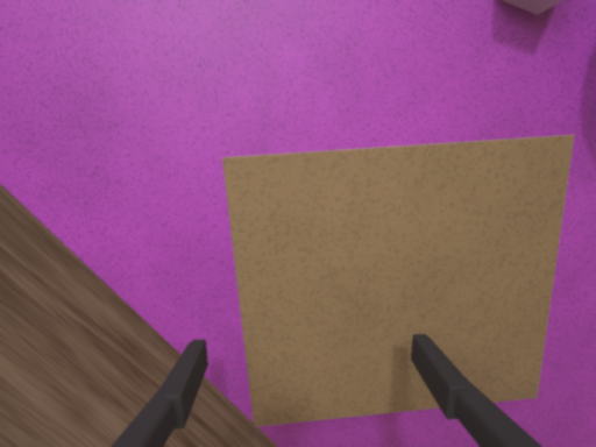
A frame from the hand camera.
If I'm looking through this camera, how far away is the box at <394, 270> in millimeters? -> Around 166 mm
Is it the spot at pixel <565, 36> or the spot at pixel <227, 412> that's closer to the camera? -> The spot at pixel <565, 36>
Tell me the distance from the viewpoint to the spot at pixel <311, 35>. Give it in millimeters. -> Around 160 mm
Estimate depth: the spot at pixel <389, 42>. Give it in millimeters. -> Around 163 mm
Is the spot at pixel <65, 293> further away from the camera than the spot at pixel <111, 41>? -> Yes
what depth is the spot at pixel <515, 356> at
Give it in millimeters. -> Around 184 mm
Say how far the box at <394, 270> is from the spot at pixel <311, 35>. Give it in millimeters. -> Around 135 mm
